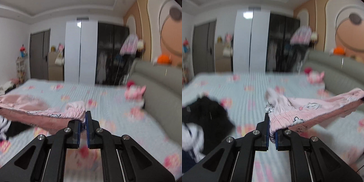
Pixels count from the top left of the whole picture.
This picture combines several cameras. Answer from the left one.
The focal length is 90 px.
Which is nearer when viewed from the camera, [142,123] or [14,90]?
[142,123]

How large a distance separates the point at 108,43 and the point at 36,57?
2.366 metres

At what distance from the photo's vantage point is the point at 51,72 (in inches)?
83.49

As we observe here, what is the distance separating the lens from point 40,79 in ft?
8.589

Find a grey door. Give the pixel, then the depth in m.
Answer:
(40, 54), 2.333 m

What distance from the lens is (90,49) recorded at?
5.923ft

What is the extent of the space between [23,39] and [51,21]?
116.5 cm

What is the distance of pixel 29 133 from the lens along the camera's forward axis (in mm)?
415

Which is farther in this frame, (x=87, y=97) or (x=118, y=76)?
(x=118, y=76)

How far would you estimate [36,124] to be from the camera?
0.109 metres

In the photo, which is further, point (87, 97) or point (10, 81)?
point (10, 81)

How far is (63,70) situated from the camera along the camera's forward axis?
6.792ft

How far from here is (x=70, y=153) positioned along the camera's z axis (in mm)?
360

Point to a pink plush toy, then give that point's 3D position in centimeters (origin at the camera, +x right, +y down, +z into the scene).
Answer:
(135, 92), at (44.0, 1.6, 76.9)

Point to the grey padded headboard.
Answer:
(167, 98)

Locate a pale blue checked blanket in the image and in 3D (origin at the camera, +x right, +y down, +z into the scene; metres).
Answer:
[111,112], at (0.180, 0.183, 0.715)

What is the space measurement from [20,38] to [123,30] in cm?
317.2

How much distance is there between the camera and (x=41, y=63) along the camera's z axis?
2.440 m

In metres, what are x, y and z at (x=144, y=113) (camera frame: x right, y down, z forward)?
(0.455, 0.188, 0.603)

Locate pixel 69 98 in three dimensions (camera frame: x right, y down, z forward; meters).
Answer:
(-0.251, 0.090, 0.966)

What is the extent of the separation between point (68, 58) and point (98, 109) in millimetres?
1583
